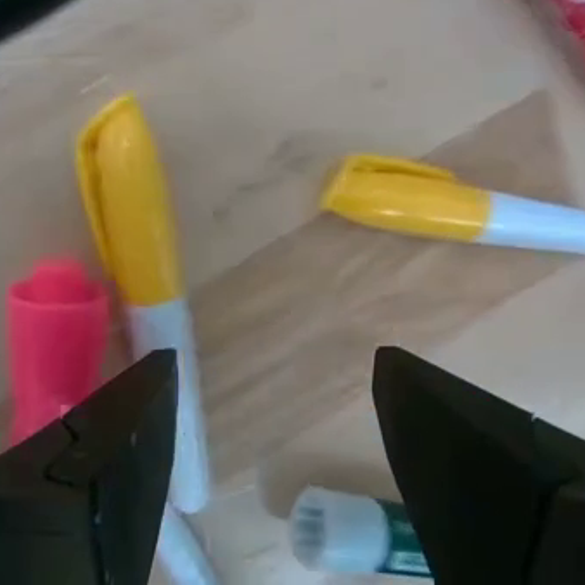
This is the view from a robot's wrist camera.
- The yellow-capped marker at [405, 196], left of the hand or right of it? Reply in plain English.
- Right!
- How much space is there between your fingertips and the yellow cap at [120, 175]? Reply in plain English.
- 1.9 inches, roughly.
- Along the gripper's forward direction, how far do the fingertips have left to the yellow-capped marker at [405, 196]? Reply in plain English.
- 0.8 inches forward.
